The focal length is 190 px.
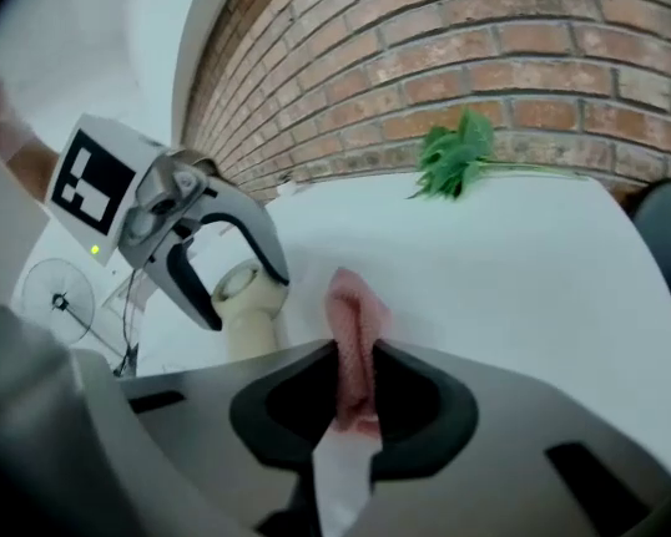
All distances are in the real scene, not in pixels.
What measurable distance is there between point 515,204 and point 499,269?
0.117m

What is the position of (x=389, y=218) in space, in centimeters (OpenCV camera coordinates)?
(7.3, -6.7, 24.1)

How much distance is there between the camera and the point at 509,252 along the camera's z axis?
124mm

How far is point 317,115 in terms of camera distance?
0.381 meters

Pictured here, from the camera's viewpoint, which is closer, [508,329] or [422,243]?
[508,329]

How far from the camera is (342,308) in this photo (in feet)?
0.347

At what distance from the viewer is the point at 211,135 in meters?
0.830

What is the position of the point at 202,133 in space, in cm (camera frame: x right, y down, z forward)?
(-86.6, -80.8, 89.7)

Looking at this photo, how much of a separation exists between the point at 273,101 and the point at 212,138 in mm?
717

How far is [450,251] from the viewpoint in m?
0.157

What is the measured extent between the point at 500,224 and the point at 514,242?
0.102ft

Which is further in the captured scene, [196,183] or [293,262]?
[293,262]

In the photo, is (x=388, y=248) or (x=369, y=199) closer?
(x=388, y=248)

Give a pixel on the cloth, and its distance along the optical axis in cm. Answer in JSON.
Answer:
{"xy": [353, 303], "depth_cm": 10.4}

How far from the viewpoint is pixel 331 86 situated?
0.998ft

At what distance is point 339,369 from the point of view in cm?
9.6

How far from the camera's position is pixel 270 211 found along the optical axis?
50.4cm

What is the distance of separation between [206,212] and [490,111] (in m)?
0.393
